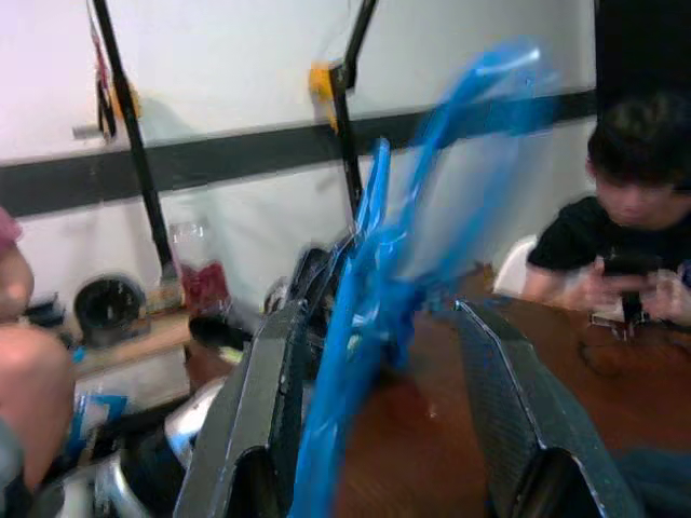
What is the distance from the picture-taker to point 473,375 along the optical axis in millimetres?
97

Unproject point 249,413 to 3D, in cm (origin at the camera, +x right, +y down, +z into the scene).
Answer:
(-1.6, 2.6, 7.2)

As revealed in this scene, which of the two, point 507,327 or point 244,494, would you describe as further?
point 507,327

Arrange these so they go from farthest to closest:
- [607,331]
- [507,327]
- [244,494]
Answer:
[607,331] > [507,327] > [244,494]

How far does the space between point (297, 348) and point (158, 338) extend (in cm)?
113.2

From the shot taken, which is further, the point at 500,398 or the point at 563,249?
the point at 563,249

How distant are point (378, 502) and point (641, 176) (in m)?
0.618

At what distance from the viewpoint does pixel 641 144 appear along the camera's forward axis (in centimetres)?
66.1

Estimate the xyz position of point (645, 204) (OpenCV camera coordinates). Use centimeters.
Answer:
(48.9, -7.8, 70.9)

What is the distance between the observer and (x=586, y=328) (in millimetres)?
800

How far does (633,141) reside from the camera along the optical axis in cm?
67.0

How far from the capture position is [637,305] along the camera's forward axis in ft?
2.110

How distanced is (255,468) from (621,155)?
30.85 inches

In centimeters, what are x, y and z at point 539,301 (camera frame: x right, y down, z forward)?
(41.9, 10.6, 94.0)

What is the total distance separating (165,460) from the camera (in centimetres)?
28.4

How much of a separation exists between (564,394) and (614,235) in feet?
2.844

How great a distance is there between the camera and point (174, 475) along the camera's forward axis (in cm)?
28.0

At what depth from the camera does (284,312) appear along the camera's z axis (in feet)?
0.320

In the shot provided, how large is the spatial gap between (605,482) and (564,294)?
0.926 m

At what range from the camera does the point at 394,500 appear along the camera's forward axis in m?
0.445

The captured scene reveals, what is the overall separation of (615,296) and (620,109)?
11.82 inches

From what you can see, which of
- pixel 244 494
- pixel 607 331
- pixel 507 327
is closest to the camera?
pixel 244 494

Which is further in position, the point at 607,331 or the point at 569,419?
the point at 607,331
